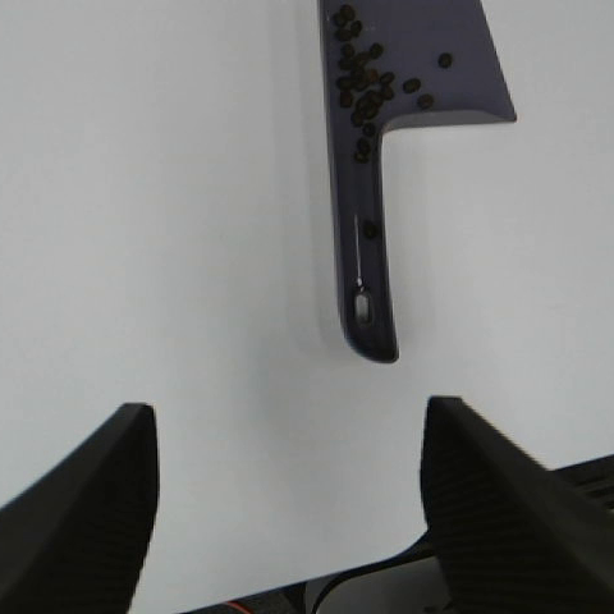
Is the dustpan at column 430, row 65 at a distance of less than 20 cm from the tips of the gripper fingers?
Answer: No.
